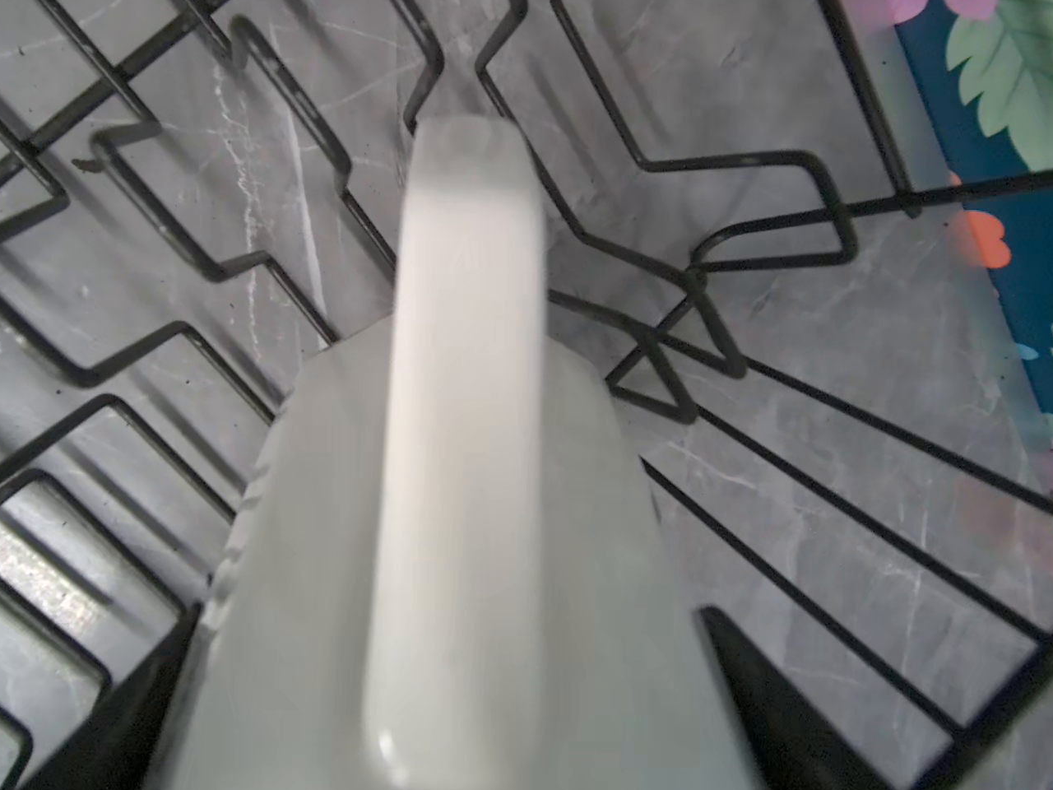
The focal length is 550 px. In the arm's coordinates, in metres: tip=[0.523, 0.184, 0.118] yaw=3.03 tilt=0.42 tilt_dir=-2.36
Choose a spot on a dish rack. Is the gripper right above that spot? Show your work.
Dish rack: pixel (100, 763)
Spot straight below the gripper: (365, 442)
Error right in the picture ≈ -0.044 m
Error up in the picture ≈ 0.012 m, after correcting for the viewing angle (in raw pixels, the point is below the landing spot)
Picture right, in the arm's axes = (cos(yaw), sin(yaw)) = (cos(3.03), sin(3.03)) = (-0.994, 0.111)
Picture up, in the arm's axes = (-sin(yaw), cos(yaw)) = (-0.111, -0.994)
Move = error right · picture right + error up · picture up = -0.044 · (-0.994, 0.111) + 0.012 · (-0.111, -0.994) = (0.042, -0.017) m
Target = tip + move = (0.523, 0.184) + (0.042, -0.017) = (0.565, 0.167) m
Length of the move = √(0.042² + (-0.017)²) = 0.045 m
Lined up (within 0.02 m)? 0.045 ≥ 0.02, so no
